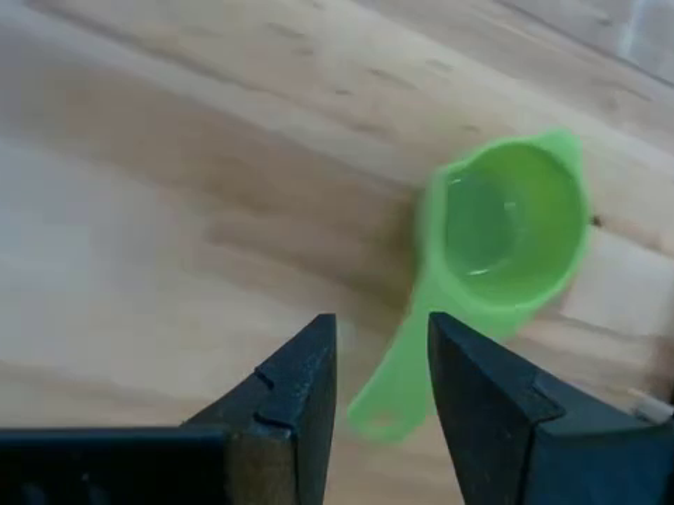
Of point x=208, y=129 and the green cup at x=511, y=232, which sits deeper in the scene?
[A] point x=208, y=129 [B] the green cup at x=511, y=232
B

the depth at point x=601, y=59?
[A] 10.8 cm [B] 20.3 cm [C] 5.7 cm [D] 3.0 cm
B

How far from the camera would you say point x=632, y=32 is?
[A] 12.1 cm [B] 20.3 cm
B

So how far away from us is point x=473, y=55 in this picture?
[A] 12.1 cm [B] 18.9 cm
B

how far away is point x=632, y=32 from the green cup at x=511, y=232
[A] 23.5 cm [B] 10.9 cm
B

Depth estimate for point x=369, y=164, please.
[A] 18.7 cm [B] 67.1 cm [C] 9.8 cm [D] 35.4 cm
A

